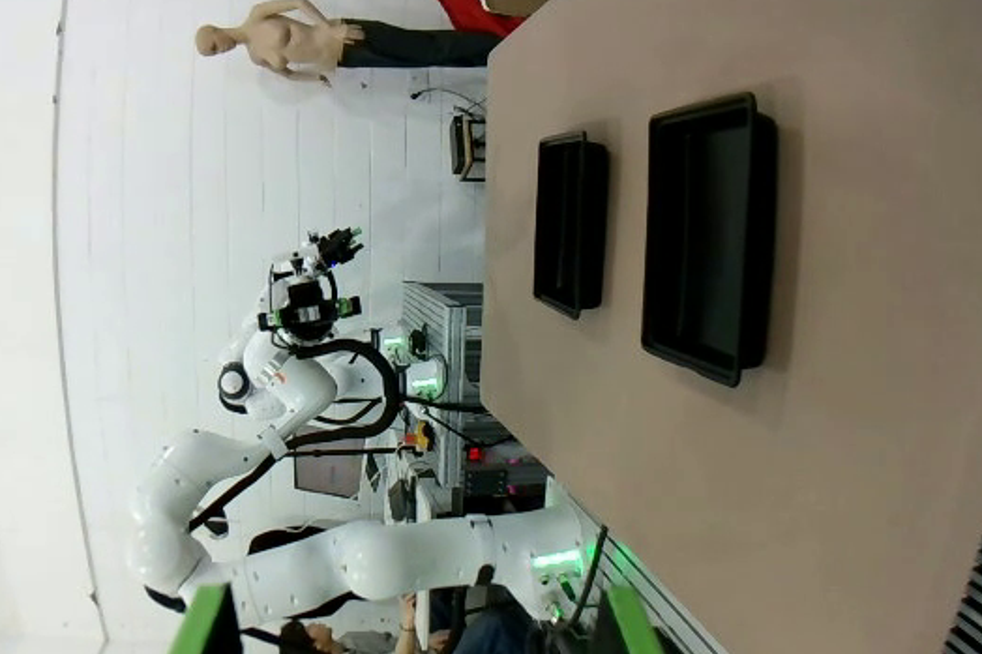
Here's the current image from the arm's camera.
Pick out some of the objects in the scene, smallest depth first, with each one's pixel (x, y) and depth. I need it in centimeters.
- black plastic tray: [711, 214]; 45.2 cm
- black plastic tray: [572, 171]; 68.7 cm
- computer monitor: [338, 475]; 329.4 cm

